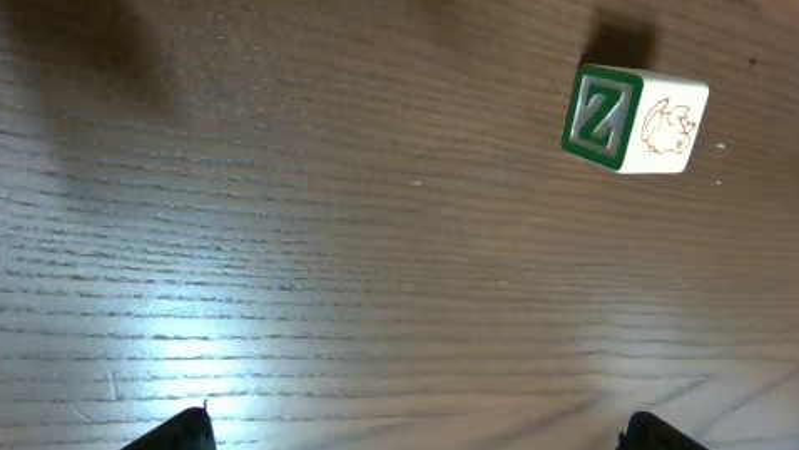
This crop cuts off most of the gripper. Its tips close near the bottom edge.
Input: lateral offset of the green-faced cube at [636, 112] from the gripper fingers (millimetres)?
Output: 66 millimetres right.
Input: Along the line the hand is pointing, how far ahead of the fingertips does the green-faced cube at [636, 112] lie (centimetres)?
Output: 9.4 centimetres.
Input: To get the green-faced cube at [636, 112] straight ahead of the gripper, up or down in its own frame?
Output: Up.
